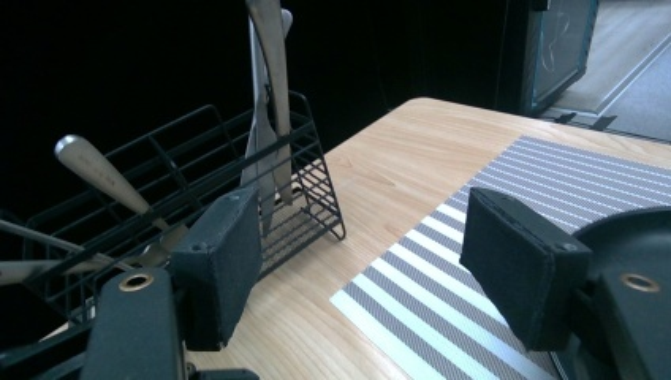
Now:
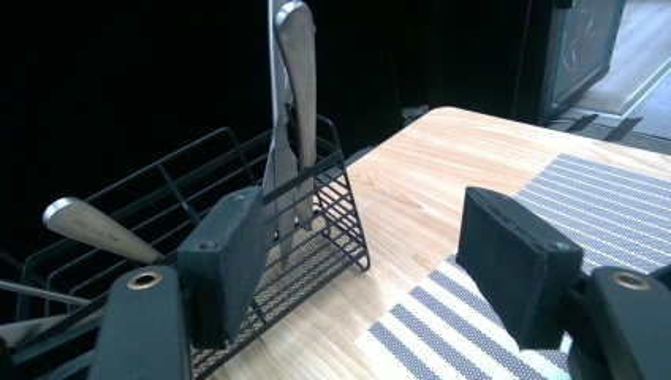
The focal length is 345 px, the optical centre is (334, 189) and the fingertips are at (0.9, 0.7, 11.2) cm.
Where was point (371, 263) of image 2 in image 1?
[346, 234]
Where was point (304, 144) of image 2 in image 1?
[278, 112]
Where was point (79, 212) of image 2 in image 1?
[83, 150]
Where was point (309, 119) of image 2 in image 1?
[281, 87]
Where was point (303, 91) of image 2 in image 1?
[273, 59]
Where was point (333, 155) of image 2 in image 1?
[305, 126]
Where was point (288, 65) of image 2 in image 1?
[260, 37]
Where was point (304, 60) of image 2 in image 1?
[273, 31]
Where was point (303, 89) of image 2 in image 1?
[273, 57]
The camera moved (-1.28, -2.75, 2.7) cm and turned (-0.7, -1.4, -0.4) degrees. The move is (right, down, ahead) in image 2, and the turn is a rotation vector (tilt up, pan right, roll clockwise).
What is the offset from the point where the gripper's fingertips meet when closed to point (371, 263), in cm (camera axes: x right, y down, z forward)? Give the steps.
Match in image 1: (346, 234)
Lens distortion: small
Corrected for the turn = (346, 234) rotated by (0.7, 1.4, 0.4) degrees = (354, 230)
Parallax in y = 230 - 263 = -33 px
Pixels from centre = 230 - 189 = 41 px
Depth = (focal length × move down - pixels from centre × move ahead) / parallax = (345 × (-2.75) - 41 × 2.7) / (-33) = (-948.75 - 110.7) / (-33) = -1059.45 / (-33) = 32.1 cm
Right of the camera = (x - centre x) × depth / focal length = (371 - 334) × 32.1 / 345 = 3.4 cm
Down from the camera = (y - centre y) × depth / focal length = (263 - 189) × 32.1 / 345 = 6.9 cm
From the fingertips = (right, down, depth) - fingertips = (3.4, 6.9, 32.1) - (0.9, 0.7, 11.2) = (2.5, 6.2, 20.9) cm
Would closing now pinch that exact spot? no
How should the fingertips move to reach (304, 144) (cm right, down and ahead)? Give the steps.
Match in image 1: (278, 112)
Lens distortion: small
Corrected for the turn = (278, 112) rotated by (0.7, 1.4, 0.4) degrees = (287, 107)
Parallax in y = 107 - 144 = -37 px
Pixels from centre = 107 - 189 = -82 px
Depth = (focal length × move down - pixels from centre × move ahead) / parallax = (345 × (-2.75) - (-82) × 2.7) / (-37) = (-948.75 - (-221.4)) / (-37) = -727.35 / (-37) = 19.7 cm
Right of the camera = (x - centre x) × depth / focal length = (304 - 334) × 19.7 / 345 = -1.7 cm
Down from the camera = (y - centre y) × depth / focal length = (144 - 189) × 19.7 / 345 = -2.6 cm
From the fingertips = (right, down, depth) - fingertips = (-1.7, -2.6, 19.7) - (0.9, 0.7, 11.2) = (-2.6, -3.3, 8.5) cm
Would closing now pinch that exact spot? no
